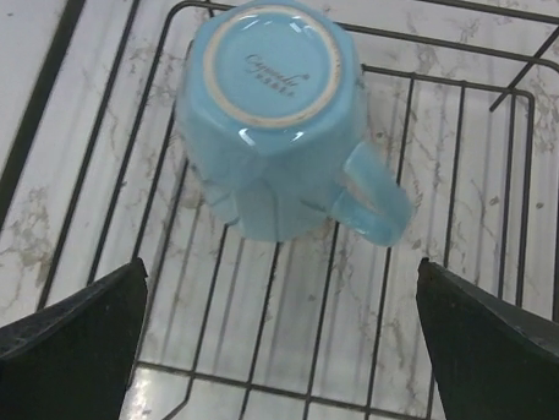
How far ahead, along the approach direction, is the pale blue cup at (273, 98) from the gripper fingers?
5.1cm
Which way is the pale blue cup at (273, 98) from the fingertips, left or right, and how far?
0.2cm left
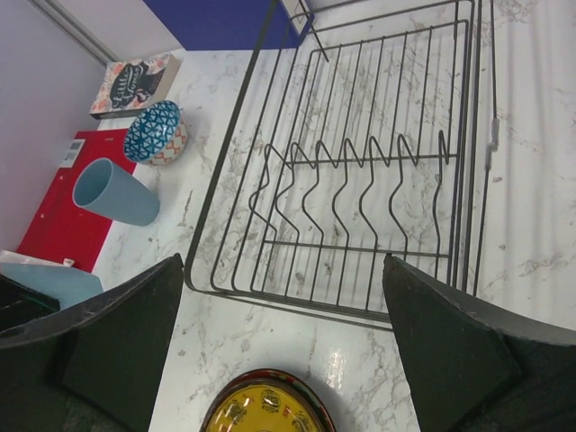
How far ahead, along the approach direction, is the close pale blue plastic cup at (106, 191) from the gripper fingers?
25.2cm
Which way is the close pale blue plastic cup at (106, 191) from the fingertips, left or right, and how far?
23.8cm left
